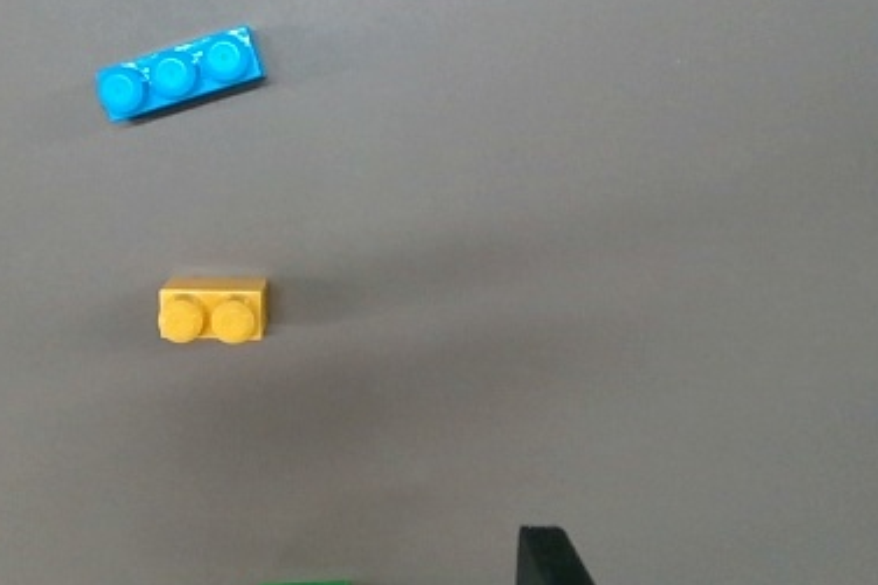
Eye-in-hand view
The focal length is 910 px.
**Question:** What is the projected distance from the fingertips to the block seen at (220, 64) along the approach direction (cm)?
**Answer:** 37.0 centimetres.

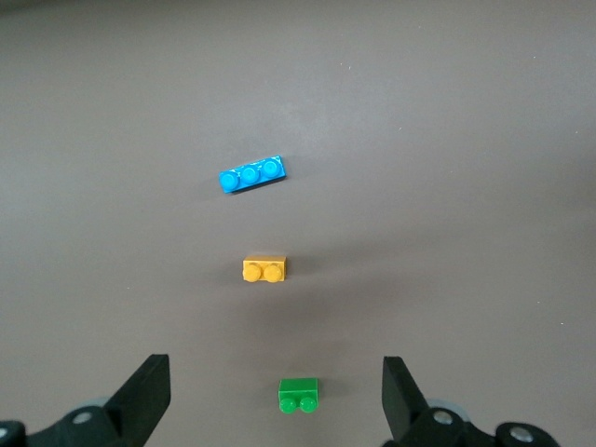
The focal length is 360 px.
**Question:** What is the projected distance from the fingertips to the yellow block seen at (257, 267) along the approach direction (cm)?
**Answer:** 37.8 centimetres.

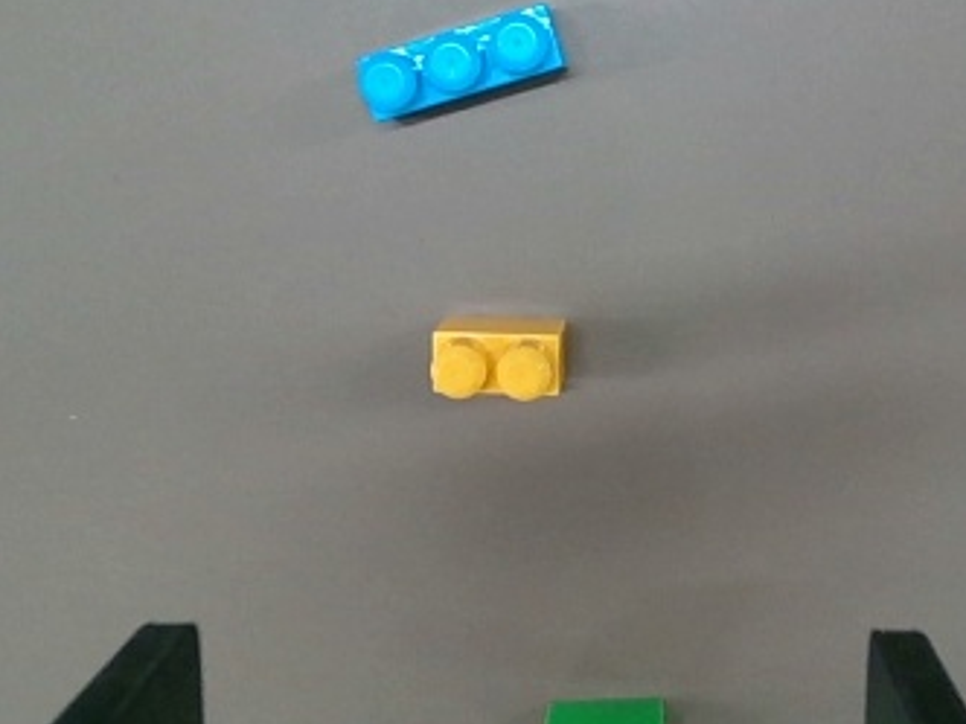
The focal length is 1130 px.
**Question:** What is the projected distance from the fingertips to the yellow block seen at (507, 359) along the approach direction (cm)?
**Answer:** 37.6 centimetres.

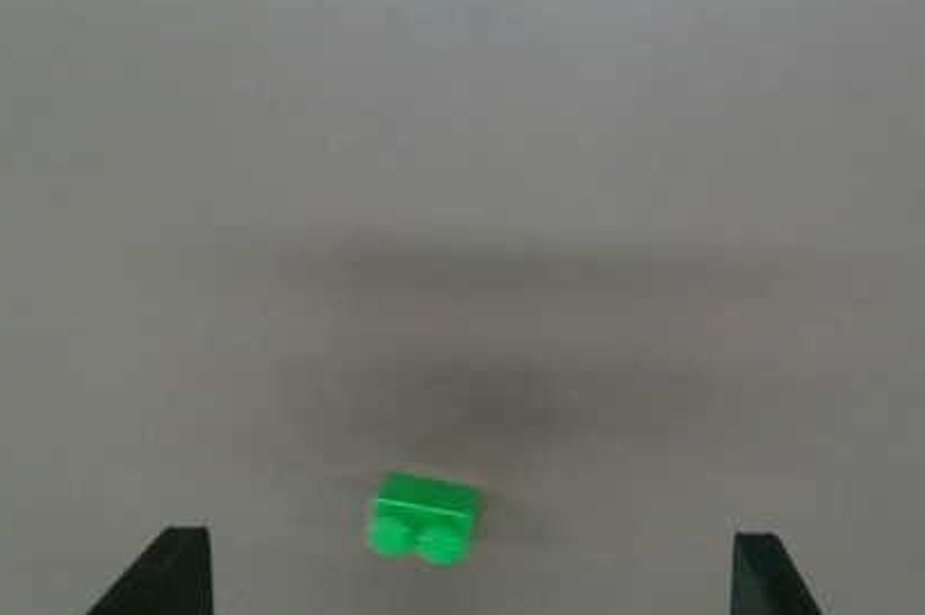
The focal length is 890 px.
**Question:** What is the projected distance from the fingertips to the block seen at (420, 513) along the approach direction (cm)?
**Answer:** 38.3 centimetres.

